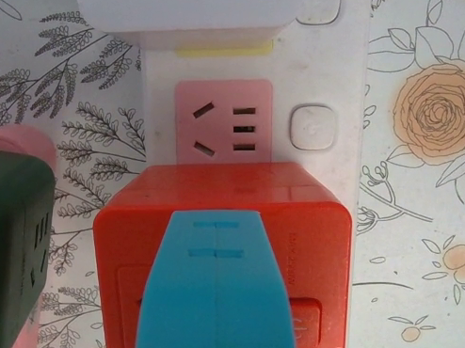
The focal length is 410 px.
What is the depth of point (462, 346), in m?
0.193
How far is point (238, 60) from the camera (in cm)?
13.8
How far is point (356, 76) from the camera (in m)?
0.138
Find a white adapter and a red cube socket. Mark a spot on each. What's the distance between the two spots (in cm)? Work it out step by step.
White adapter: pixel (162, 13), depth ≈ 9.0 cm
Red cube socket: pixel (273, 189), depth ≈ 10.3 cm
Difference in the image plane ≈ 4.7 cm
Depth difference = 10.3 − 9.0 = 1.3 cm
Total distance = √(difference in the image plane² + depth difference²) = √(4.7² + 1.3²) = 4.9 cm
